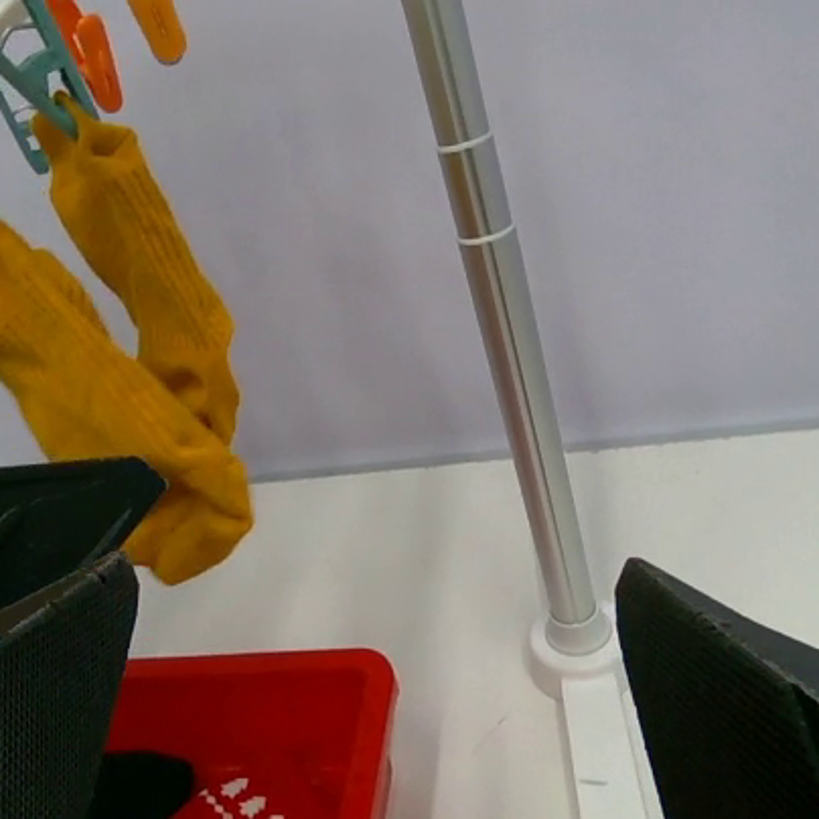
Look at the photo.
Where should a robot be, left or right of the yellow sock @ column 1, row 299, to pull it away from the side edge of the picture it's nearest?
A. left
B. right
B. right

Splitting the photo into two halves along a vertical line through the gripper, is the yellow sock @ column 1, row 299 found in the right or left part?
A. right
B. left
B. left

